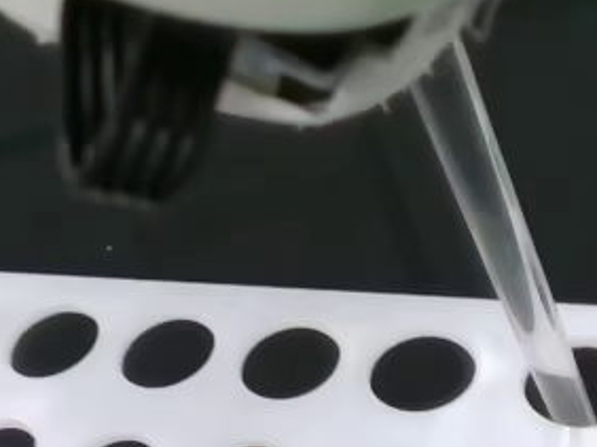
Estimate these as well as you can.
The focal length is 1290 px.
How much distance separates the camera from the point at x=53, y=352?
31.3 cm

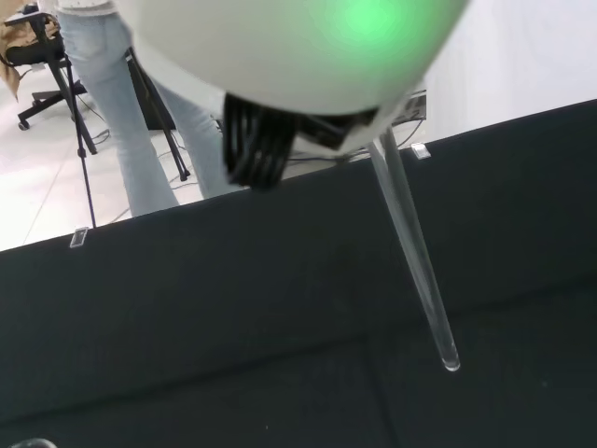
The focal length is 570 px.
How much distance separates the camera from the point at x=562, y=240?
59.3 cm

